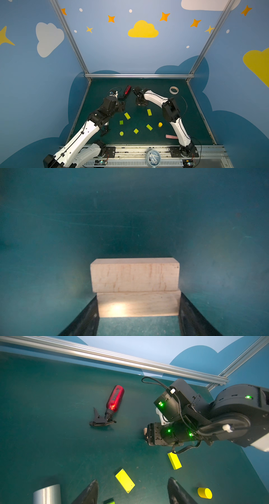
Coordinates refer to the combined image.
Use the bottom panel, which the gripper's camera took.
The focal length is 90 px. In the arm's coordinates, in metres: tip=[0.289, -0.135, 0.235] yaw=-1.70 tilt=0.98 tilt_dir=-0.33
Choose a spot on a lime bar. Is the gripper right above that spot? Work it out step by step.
Lime bar: pixel (125, 480)
Spot straight below the gripper: (110, 481)
Gap right in the picture ≈ 0.042 m
Gap up in the picture ≈ 0.002 m
Picture right, in the arm's axes = (cos(yaw), sin(yaw)) = (cos(-1.70), sin(-1.70)) = (-0.129, -0.992)
Picture up, in the arm's axes = (-sin(yaw), cos(yaw)) = (0.992, -0.129)
Move = gap right × picture right + gap up × picture up = 0.042 × (-0.129, -0.992) + 0.002 × (0.992, -0.129) = (-0.003, -0.042) m
Target = tip + move = (0.289, -0.135) + (-0.003, -0.042) = (0.286, -0.177) m
Distance to move = √((-0.003)² + (-0.042)²) = 0.042 m
Lined up (within 0.02 m)? 0.042 ≥ 0.02, so no
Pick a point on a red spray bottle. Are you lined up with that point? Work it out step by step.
Red spray bottle: pixel (115, 398)
Spot straight below the gripper: (110, 481)
Gap right in the picture ≈ -0.015 m, ignoring height (the point only appears right of the landing spot because of the viewpoint)
Gap up in the picture ≈ 0.262 m
Picture right, in the arm's axes = (cos(yaw), sin(yaw)) = (cos(-1.70), sin(-1.70)) = (-0.129, -0.992)
Picture up, in the arm's axes = (-sin(yaw), cos(yaw)) = (0.992, -0.129)
Move = gap right × picture right + gap up × picture up = -0.015 × (-0.129, -0.992) + 0.262 × (0.992, -0.129) = (0.262, -0.019) m
Target = tip + move = (0.289, -0.135) + (0.262, -0.019) = (0.551, -0.154) m
Distance to move = √(0.262² + (-0.019)²) = 0.263 m
Lined up (within 0.02 m)? 0.263 ≥ 0.02, so no
